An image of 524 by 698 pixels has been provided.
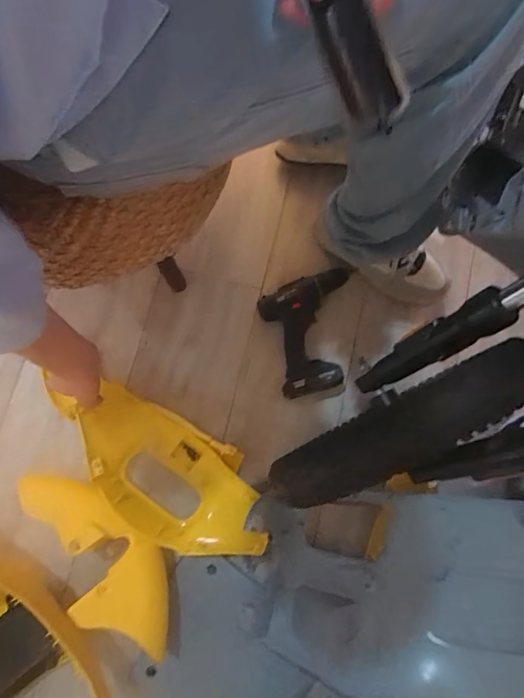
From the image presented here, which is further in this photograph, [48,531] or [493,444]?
[48,531]

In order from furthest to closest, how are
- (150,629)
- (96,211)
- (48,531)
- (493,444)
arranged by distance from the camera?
1. (48,531)
2. (150,629)
3. (96,211)
4. (493,444)

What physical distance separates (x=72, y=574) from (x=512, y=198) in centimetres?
83.6

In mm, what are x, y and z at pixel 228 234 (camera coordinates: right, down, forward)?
(-65, -224, 804)

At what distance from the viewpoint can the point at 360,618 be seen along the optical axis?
61.9 centimetres

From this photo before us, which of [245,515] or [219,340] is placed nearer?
[245,515]

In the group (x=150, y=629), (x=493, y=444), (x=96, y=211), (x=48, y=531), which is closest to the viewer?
(x=493, y=444)

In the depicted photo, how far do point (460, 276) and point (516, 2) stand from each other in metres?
0.545

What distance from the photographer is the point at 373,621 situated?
614 mm

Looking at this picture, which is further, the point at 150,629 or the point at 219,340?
the point at 219,340

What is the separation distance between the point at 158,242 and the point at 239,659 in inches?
24.87

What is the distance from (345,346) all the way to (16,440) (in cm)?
63.7

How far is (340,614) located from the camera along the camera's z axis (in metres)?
0.629

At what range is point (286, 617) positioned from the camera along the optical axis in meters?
0.658

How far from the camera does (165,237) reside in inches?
21.68

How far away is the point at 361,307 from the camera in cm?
80.2

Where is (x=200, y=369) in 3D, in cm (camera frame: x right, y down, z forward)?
(-11.3, 3.7, 76.6)

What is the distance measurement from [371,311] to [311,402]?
0.686 ft

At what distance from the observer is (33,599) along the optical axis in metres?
0.569

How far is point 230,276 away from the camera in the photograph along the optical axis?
790 mm

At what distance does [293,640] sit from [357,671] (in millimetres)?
99

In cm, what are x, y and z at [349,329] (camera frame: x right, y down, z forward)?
(16.8, -3.8, 80.0)

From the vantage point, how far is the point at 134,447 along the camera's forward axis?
2.306 ft
